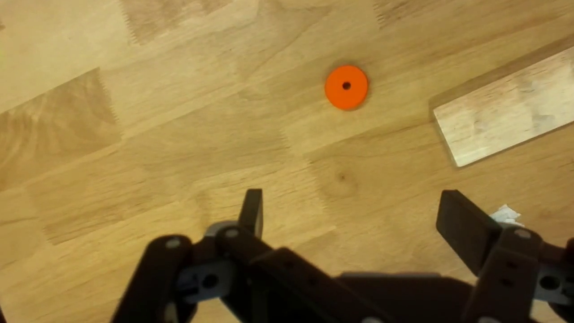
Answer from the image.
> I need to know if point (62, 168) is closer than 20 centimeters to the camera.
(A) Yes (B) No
(B) No
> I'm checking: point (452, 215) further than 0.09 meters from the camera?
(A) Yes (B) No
(A) Yes
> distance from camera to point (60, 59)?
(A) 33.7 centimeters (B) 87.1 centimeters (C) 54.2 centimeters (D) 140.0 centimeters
(A) 33.7 centimeters
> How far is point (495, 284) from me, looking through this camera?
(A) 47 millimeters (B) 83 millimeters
(B) 83 millimeters
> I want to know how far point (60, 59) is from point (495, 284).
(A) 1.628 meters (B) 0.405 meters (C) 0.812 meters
(B) 0.405 meters
